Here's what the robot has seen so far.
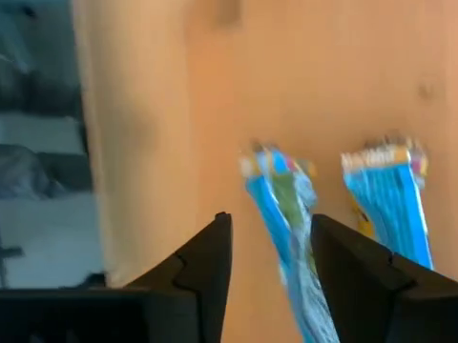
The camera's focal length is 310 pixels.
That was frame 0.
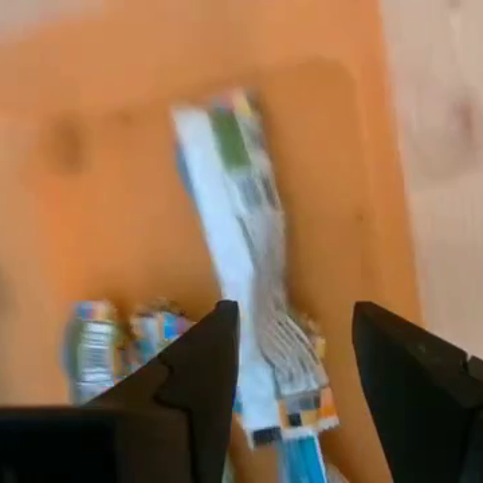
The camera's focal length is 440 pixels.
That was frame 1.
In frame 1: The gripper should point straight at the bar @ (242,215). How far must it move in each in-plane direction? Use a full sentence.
Depth aside, aligning with the bar @ (242,215) needs a move of 15 mm left and 10 mm up.
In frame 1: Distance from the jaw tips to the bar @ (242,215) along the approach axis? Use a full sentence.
For the fingertips to be even with the bar @ (242,215), the arm must advance 56 mm.
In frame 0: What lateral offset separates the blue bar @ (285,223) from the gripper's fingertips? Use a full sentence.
Measured sideways from the fingers, the position of the blue bar @ (285,223) is 8 mm right.
